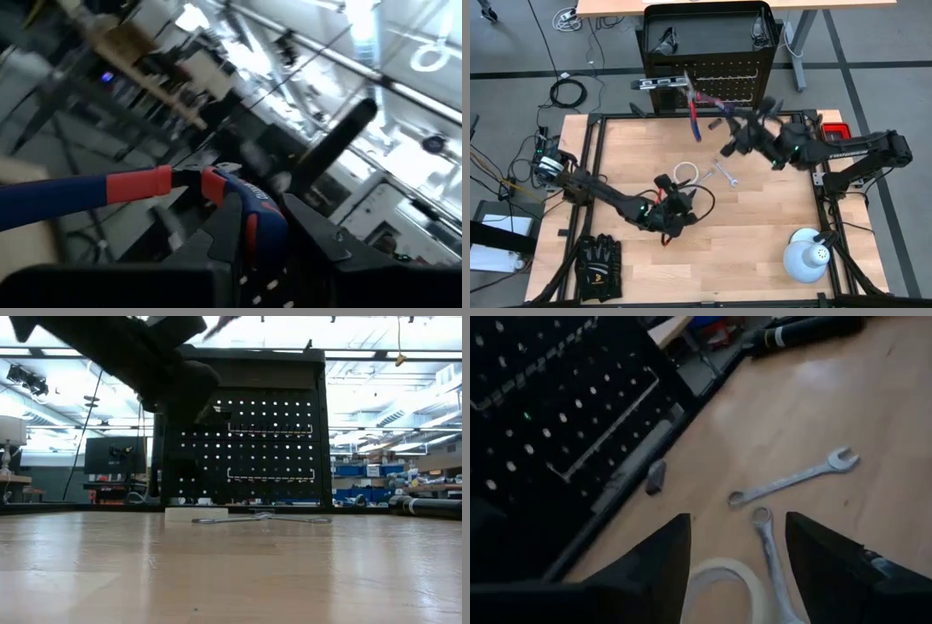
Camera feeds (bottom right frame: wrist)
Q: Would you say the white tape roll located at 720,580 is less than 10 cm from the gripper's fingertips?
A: No.
